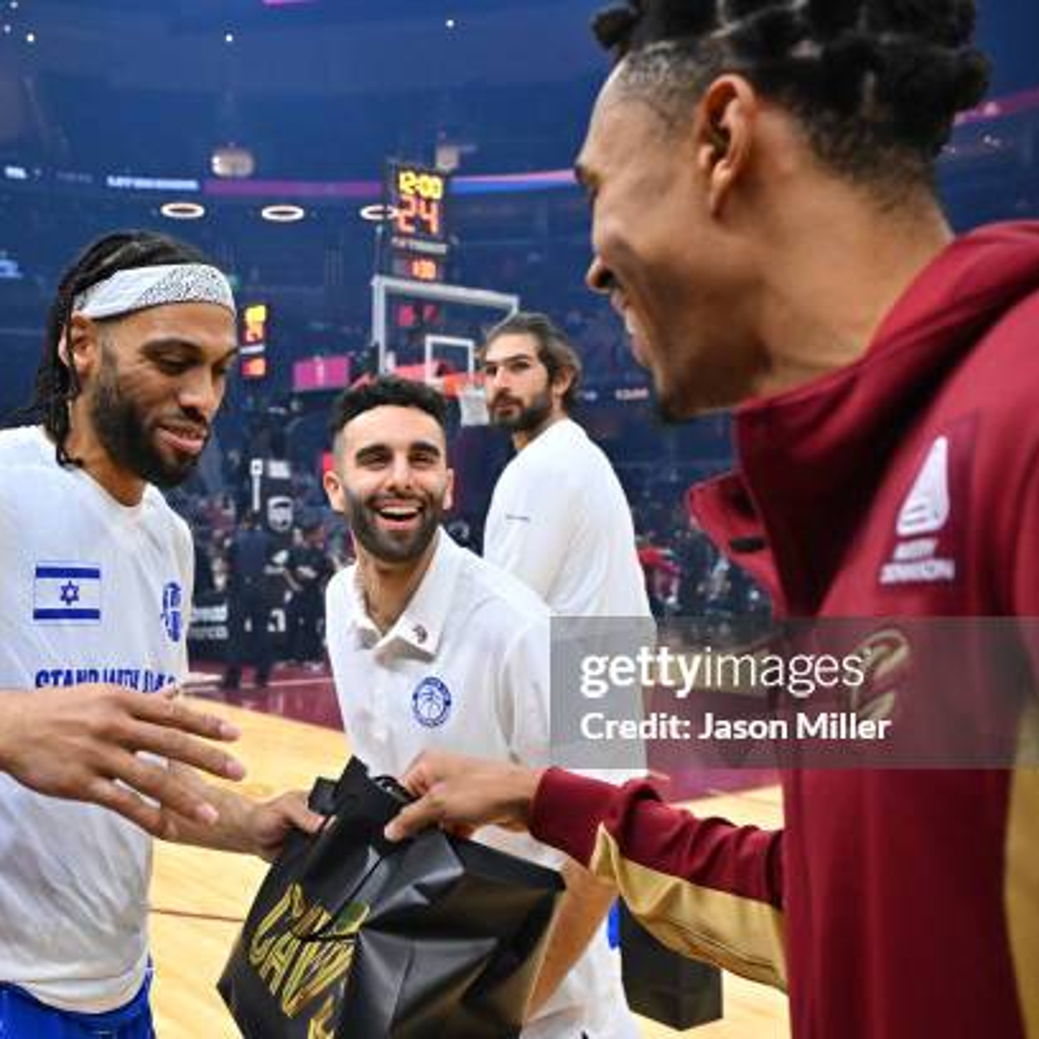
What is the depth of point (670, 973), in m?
2.920
